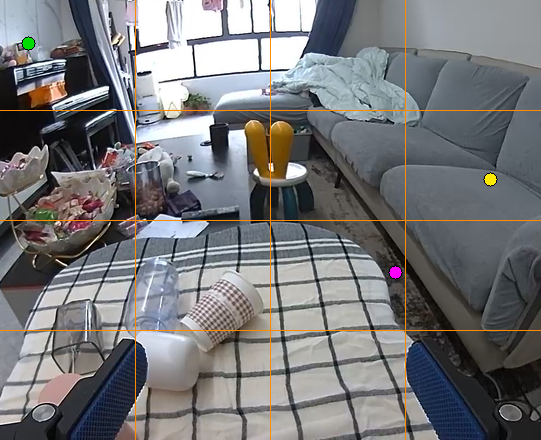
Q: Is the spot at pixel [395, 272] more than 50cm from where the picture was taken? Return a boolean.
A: true
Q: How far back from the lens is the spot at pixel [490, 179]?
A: The spot at pixel [490, 179] has a depth from the camera of 106.9cm.
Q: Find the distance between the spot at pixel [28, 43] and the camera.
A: In camera coordinates, the spot at pixel [28, 43] has a depth of 212.0cm.
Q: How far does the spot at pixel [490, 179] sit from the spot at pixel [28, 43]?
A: A string stretched from the spot at pixel [28, 43] to the spot at pixel [490, 179] would measure 350.1cm.
